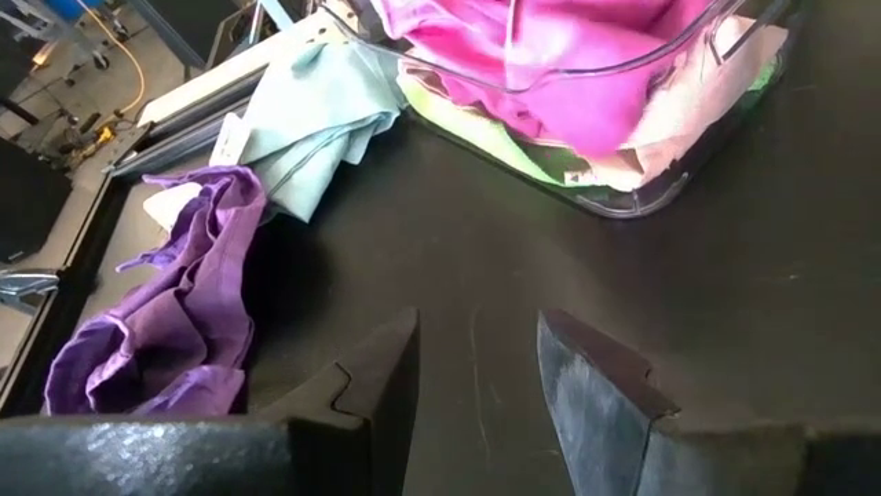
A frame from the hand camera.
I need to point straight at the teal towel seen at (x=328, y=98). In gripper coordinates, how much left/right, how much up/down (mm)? Shift 97 mm to the left and 50 mm up.
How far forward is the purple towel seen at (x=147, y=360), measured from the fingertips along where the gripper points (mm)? 124 mm or so.
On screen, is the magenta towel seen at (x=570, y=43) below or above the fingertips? In the photo, the magenta towel seen at (x=570, y=43) is above the fingertips.
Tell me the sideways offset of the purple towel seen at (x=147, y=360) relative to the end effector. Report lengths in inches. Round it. It comes to 7 in to the left.
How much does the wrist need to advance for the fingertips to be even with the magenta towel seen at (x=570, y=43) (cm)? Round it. Around 10 cm to go.
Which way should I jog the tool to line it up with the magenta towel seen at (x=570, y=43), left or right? From what I can see, right.
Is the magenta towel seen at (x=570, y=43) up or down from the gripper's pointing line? Go up.
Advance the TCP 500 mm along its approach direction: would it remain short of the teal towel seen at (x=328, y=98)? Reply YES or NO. NO.
